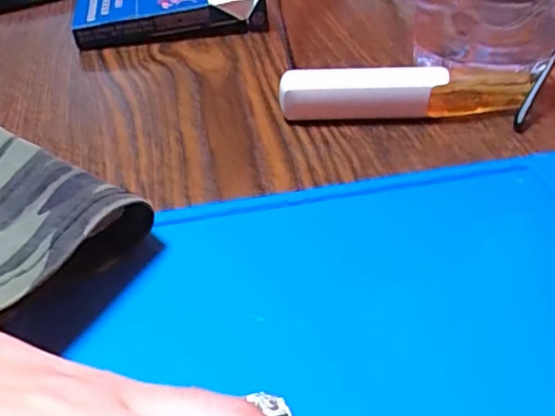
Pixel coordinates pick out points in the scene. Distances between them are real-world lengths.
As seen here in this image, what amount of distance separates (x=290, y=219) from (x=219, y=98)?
0.296 ft

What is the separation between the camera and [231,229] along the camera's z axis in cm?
21.0

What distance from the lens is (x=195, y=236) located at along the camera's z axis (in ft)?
0.674

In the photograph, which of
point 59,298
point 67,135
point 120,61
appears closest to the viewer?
point 59,298

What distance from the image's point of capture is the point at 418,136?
24.8 cm

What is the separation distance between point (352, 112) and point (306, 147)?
0.087 feet

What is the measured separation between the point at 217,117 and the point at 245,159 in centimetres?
3.5

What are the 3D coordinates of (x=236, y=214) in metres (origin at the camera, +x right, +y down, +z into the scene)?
(-0.014, 0.002, 0.210)

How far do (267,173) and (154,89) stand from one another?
3.58 inches

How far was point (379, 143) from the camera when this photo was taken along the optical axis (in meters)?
0.246

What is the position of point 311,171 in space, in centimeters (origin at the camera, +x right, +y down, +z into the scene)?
(1.3, -1.4, 23.0)

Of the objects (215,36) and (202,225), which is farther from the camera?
(215,36)

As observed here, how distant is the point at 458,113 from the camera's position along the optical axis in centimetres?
25.4

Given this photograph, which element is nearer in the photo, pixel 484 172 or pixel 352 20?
pixel 484 172

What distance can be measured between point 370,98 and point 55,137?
138mm

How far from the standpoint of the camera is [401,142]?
24.5 centimetres

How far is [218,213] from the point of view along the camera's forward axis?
210mm

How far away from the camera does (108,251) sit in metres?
0.195

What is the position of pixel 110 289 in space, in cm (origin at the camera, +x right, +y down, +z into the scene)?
(-5.3, 2.6, 18.8)

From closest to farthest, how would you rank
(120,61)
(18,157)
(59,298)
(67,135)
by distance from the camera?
(59,298) → (18,157) → (67,135) → (120,61)

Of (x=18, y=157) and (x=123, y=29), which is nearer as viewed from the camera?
(x=18, y=157)

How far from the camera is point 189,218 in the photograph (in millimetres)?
209

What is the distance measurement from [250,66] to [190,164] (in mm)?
89
